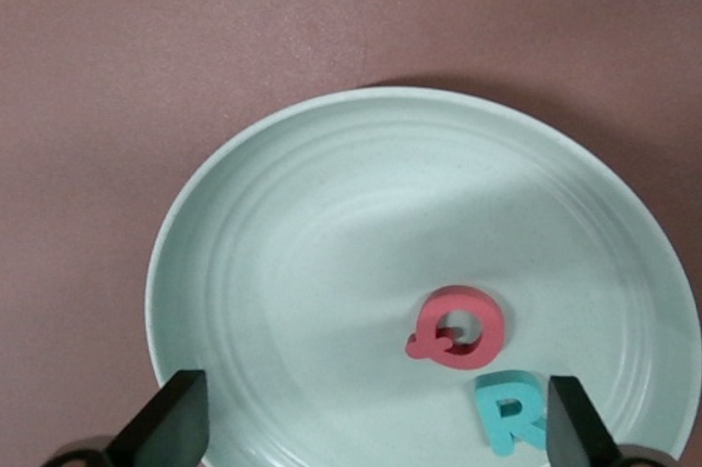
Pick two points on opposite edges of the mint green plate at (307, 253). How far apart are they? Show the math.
Real span ~ 19.4 cm
Edges: (145, 312), (696, 312)
Span in the image = 696 - 145 = 551 px
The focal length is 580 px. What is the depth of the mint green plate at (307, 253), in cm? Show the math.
Depth = focal length * real span / span in the image = 580 * 19.4 / 551 = 20.4 cm
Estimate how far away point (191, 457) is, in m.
0.14
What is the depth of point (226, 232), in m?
0.22
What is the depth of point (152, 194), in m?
0.23
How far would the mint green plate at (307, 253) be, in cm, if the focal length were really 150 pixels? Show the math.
Depth = focal length * real span / span in the image = 150 * 19.4 / 551 = 5.3 cm
